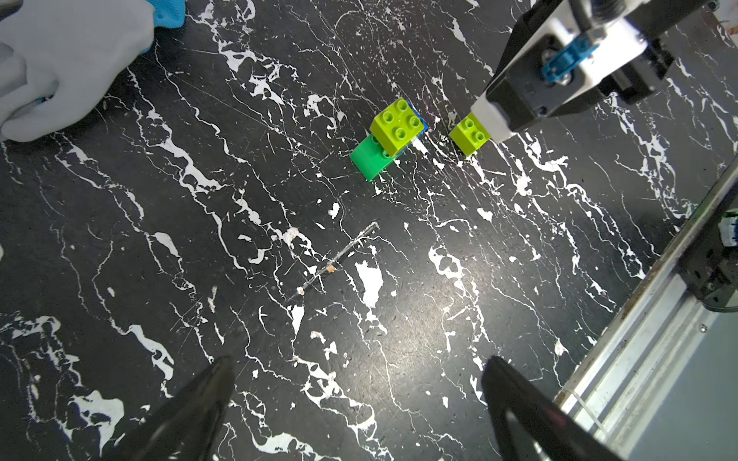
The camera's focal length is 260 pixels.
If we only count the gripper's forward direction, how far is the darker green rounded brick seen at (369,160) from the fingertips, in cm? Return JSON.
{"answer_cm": 18.2}
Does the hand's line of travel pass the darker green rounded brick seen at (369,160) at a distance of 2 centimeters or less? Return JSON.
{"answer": false}
